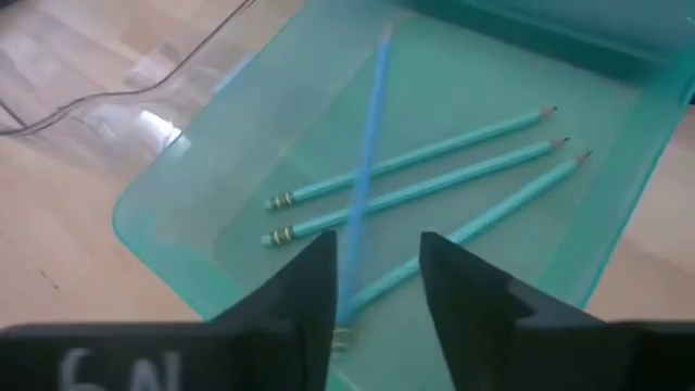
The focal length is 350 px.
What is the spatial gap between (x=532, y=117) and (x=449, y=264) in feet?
0.600

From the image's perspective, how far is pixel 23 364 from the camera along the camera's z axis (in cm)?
3.7

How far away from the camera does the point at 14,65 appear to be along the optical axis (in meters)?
0.347

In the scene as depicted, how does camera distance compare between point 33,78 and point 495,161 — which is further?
point 33,78

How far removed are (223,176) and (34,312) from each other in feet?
0.490

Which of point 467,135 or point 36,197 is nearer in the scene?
point 467,135

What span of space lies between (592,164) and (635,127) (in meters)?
0.038

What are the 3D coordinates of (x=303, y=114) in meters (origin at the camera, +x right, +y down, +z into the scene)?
(-0.033, -0.060, 0.259)

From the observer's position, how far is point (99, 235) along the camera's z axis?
0.245 meters

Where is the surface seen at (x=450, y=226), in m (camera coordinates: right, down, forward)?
(0.060, 0.017, 0.203)

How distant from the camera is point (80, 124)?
0.296 meters

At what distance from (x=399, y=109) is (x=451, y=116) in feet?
0.118

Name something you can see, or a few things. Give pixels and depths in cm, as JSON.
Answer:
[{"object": "blue pencil", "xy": [364, 184], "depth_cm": 22.5}, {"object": "teal tray", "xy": [174, 244], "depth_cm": 23.1}]

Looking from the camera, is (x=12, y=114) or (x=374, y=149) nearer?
(x=374, y=149)

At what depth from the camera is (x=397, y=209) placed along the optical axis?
8.43 inches

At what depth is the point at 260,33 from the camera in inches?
12.03

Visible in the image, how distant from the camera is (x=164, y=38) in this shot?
1.067ft

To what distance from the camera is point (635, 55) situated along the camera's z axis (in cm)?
20.5
